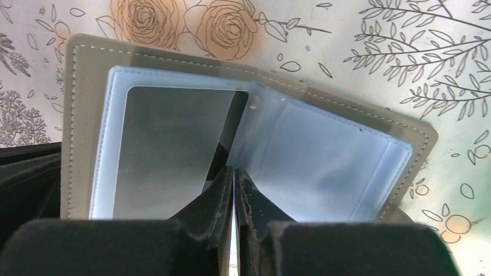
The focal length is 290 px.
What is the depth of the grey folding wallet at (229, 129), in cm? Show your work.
Physical size ≈ 15.2 cm
Edge pixels: (64, 126), (437, 135)
Size in pixels = √((437 − 64)² + (135 − 126)²) = 373 px
Depth = focal length × physical size / size in pixels = 290 × 15.2 / 373 = 11.8 cm
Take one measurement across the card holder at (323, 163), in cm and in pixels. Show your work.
Physical size ≈ 12.3 cm
Edge pixels: (99, 141), (399, 175)
Size in pixels = √((399 − 99)² + (175 − 141)²) = 302 px
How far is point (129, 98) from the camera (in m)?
0.101
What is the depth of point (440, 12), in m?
0.110
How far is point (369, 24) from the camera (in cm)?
11.7
